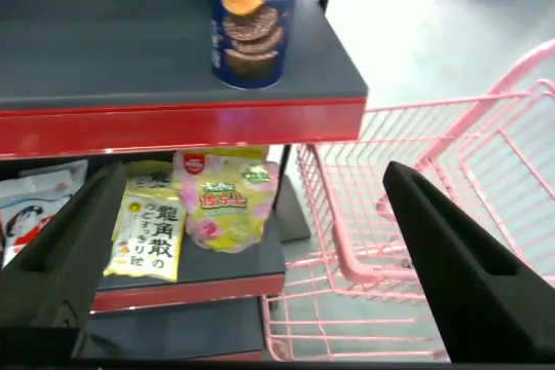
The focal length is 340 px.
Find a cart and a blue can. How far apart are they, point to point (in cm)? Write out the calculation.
Cart: pixel (353, 315), depth ≈ 105.7 cm
Blue can: pixel (252, 22), depth ≈ 24.3 cm
Gap in the image plane ≈ 63.2 cm
Depth gap = 105.7 - 24.3 = 81.4 cm
Total distance = sqrt(gap in the image plane^2 + depth gap^2) = sqrt(63.2^2 + 81.4^2) = 103.1 cm
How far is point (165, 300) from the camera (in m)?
0.641
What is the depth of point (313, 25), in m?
0.366
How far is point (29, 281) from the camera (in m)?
0.074
